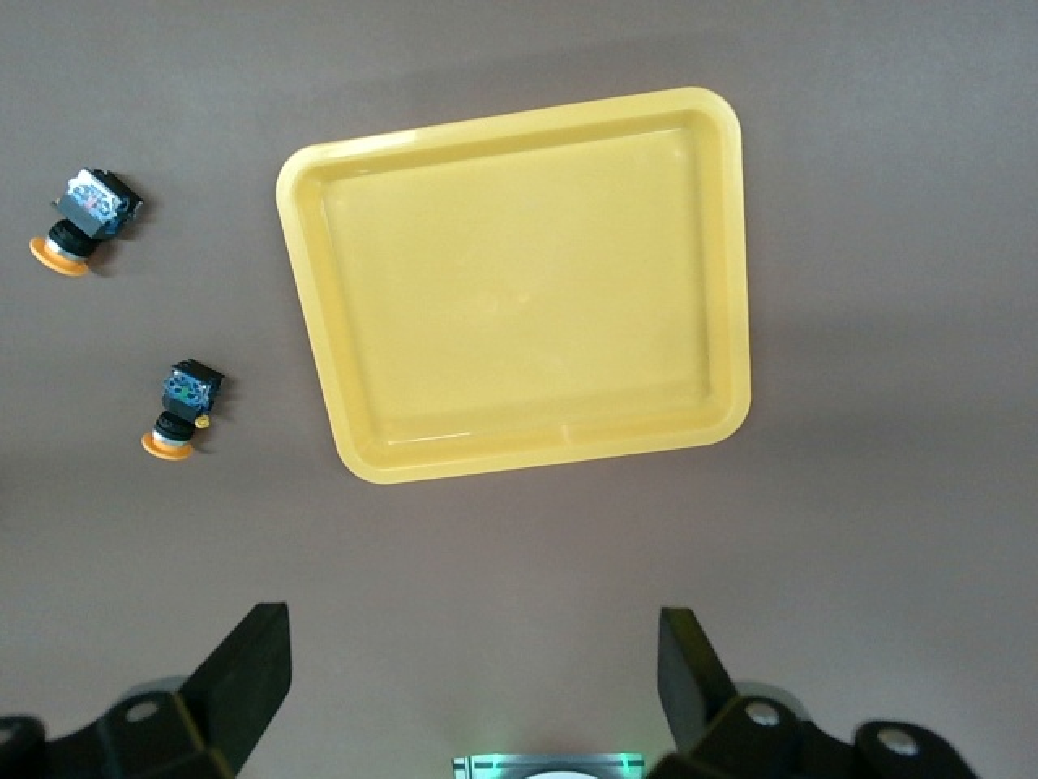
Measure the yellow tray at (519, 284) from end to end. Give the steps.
Real size ~ 33.4 cm
Edge pixels: (305, 323), (747, 258)
Apparent size = sqrt((747 - 305)**2 + (323 - 258)**2) = 447 px
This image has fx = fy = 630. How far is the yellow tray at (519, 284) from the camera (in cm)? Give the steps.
Distance = focal length * real size / apparent size = 630 * 33.4 / 447 = 47.1 cm
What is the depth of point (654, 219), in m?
0.475
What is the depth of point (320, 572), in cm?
57.6
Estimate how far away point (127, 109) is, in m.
0.461
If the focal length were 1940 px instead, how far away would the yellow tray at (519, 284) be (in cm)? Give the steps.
Distance = focal length * real size / apparent size = 1940 * 33.4 / 447 = 145.0 cm
